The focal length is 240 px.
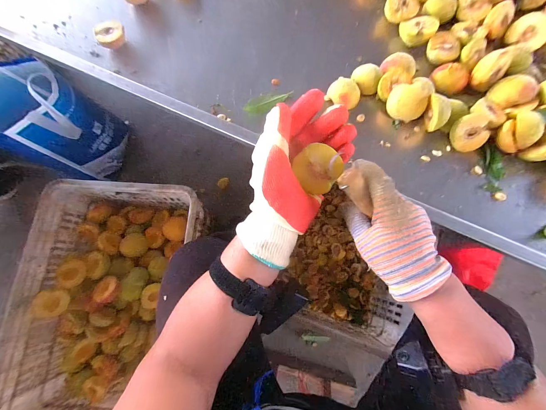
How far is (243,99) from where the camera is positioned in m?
0.479

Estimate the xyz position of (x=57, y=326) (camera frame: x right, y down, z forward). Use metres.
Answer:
(-0.531, 0.297, 0.598)

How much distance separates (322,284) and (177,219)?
0.460 metres

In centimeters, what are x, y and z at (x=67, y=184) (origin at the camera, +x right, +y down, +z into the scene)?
(-47.2, -4.6, 55.9)

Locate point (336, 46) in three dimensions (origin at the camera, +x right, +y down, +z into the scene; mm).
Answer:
(133, -332, 510)

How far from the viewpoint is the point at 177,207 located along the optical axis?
27.72 inches

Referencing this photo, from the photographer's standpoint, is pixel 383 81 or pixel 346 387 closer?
pixel 383 81

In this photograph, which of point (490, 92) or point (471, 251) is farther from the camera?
point (471, 251)

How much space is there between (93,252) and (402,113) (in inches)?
30.81

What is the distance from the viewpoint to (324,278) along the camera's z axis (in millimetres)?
705

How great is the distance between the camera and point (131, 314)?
61.8 centimetres

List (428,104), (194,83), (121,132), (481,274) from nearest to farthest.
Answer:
(428,104), (194,83), (481,274), (121,132)

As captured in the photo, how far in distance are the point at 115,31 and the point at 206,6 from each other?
19.8 cm

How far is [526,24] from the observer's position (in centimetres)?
46.7

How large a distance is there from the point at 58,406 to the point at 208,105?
758mm

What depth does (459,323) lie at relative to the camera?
0.240 meters

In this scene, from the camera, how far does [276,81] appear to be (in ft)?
1.569

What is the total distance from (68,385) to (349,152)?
862 mm

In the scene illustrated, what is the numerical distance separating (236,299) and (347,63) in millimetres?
496

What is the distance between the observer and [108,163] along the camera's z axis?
2.657 ft

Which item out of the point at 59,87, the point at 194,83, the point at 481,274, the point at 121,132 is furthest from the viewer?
the point at 121,132

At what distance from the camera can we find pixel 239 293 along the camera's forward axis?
26.3 cm

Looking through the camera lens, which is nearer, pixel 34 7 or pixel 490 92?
pixel 490 92
